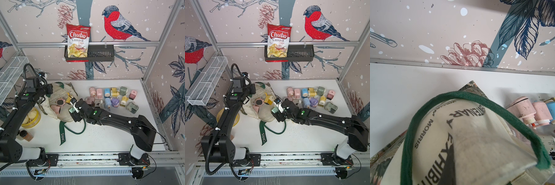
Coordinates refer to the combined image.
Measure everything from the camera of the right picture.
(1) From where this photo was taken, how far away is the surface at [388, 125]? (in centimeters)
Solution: Roughly 31.3 centimeters.
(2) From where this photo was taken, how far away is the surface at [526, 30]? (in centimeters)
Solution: Roughly 43.0 centimeters.
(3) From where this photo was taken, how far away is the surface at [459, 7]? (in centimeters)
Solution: Roughly 32.8 centimeters.
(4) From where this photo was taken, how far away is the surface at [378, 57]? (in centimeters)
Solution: Roughly 42.6 centimeters.
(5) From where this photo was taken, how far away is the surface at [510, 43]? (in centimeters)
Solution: Roughly 46.8 centimeters.
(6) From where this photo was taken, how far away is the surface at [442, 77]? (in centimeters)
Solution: Roughly 44.5 centimeters.
